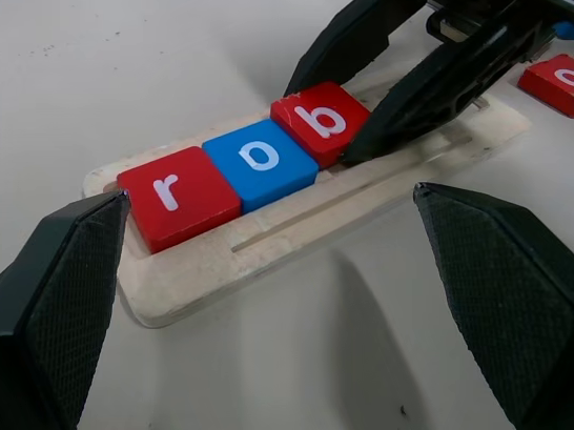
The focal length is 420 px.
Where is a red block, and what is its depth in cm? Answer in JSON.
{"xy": [182, 198], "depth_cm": 13.3}
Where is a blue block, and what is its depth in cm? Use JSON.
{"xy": [273, 167], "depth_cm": 14.2}
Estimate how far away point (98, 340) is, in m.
0.081
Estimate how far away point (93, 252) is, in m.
0.079
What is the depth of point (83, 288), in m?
0.074
